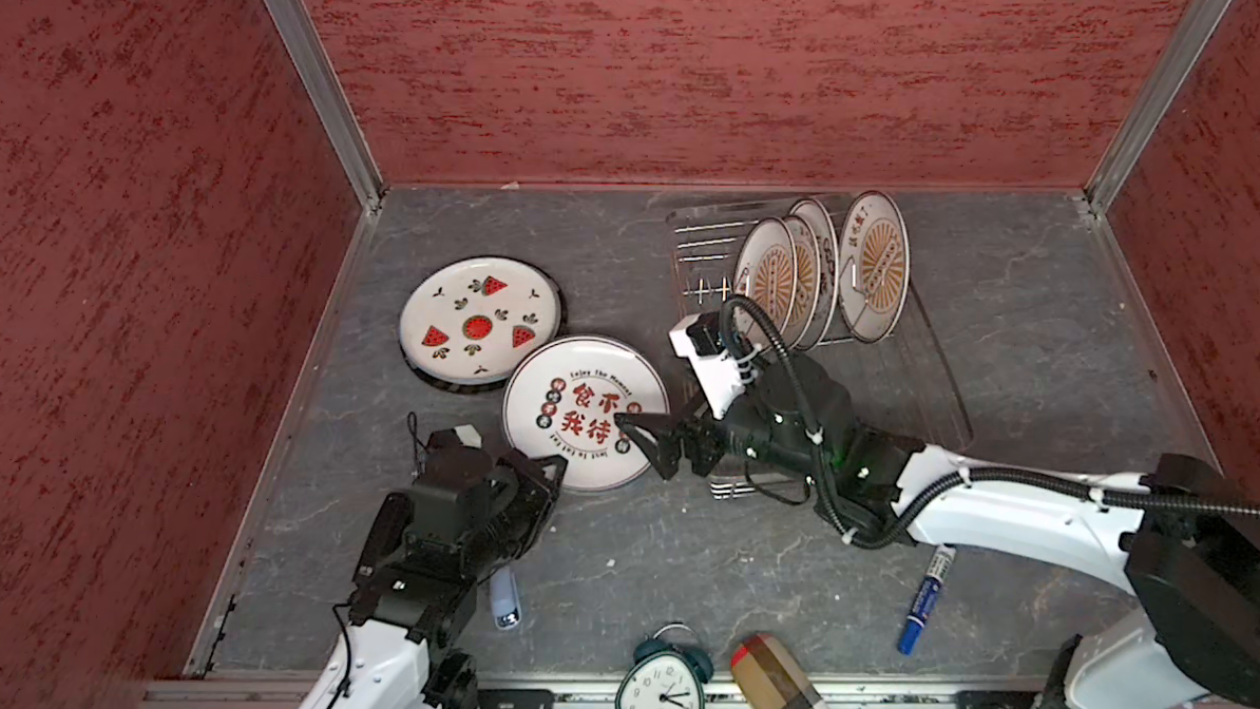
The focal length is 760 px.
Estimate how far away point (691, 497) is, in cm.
91.2
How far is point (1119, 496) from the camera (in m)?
0.488
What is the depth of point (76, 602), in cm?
68.3
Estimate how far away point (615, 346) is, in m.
0.951
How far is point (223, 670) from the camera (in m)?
0.797
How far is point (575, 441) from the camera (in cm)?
88.2
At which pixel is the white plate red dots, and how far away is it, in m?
(805, 209), 1.015 m
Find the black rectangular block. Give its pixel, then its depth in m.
(371, 573), 0.643 m
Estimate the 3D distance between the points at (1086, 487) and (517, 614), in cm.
59.6
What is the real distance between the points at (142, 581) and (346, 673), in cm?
38.1
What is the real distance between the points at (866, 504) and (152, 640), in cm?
74.1
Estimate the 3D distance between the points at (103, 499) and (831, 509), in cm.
67.1
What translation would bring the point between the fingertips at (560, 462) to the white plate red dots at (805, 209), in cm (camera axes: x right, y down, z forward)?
29.6, -29.6, 15.6
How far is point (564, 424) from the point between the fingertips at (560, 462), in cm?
4.5
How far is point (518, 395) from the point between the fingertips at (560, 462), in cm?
9.4
